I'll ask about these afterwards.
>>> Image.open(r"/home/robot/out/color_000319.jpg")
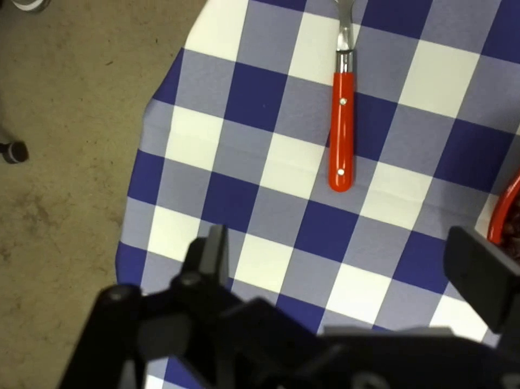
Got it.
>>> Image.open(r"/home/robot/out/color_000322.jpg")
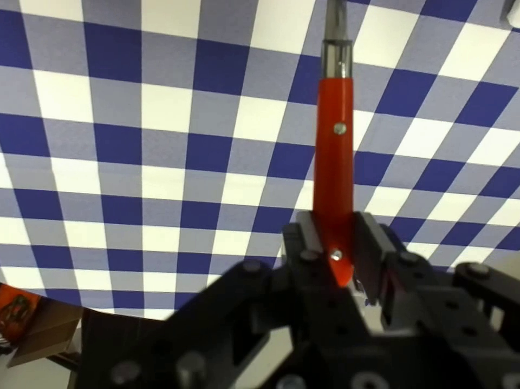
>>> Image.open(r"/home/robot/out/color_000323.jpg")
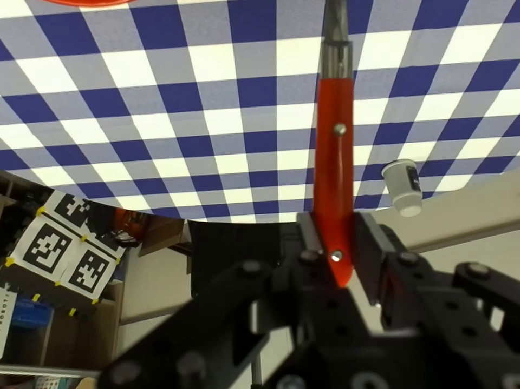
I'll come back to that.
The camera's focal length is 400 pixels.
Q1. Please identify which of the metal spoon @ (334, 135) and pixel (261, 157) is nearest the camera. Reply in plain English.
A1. The metal spoon @ (334, 135) and pixel (261, 157) differ in depth, and the closer of them is the metal spoon @ (334, 135).

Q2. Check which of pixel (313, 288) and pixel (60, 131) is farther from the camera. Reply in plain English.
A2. Depth comparison of pixel (313, 288) and pixel (60, 131): the farther is pixel (60, 131).

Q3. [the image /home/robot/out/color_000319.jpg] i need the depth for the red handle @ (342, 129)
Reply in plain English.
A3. The scene depth at the red handle @ (342, 129) is 28.1 centimetres.

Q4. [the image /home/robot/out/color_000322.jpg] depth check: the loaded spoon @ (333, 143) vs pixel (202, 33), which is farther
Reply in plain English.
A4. Between the loaded spoon @ (333, 143) and pixel (202, 33), the more distant from the lens is pixel (202, 33).

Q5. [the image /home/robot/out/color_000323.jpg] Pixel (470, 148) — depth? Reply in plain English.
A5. In camera coordinates, pixel (470, 148) has a depth of 52.3 centimetres.

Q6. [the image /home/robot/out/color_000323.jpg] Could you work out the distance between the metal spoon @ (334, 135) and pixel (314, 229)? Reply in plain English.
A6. The metal spoon @ (334, 135) and pixel (314, 229) are 3.7 centimetres apart.

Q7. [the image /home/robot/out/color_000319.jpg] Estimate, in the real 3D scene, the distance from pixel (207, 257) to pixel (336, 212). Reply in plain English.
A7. The Euclidean distance from pixel (207, 257) to pixel (336, 212) measures 20.0 centimetres.

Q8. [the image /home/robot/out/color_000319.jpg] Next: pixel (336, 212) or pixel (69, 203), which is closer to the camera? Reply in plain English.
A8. In the comparison between pixel (336, 212) and pixel (69, 203), the closer to the camera is pixel (336, 212).

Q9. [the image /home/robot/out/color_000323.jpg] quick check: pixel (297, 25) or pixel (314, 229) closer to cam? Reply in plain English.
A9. Weighing pixel (297, 25) against pixel (314, 229) for camera distance, the nearer is pixel (314, 229).

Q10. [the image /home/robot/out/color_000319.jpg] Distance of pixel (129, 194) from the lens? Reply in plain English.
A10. From where the picture was taken, pixel (129, 194) is about 34.5 centimetres away.

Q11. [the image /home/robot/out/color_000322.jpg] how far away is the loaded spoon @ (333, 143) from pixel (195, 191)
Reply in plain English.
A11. The distance of pixel (195, 191) from the loaded spoon @ (333, 143) is about 26.5 centimetres.

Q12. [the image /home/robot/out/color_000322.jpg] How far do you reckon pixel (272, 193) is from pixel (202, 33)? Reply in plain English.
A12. The actual distance between pixel (272, 193) and pixel (202, 33) is close to 17.9 centimetres.

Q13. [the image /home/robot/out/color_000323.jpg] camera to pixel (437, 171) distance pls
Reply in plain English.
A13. The picture puts pixel (437, 171) at a depth of 56.7 centimetres.

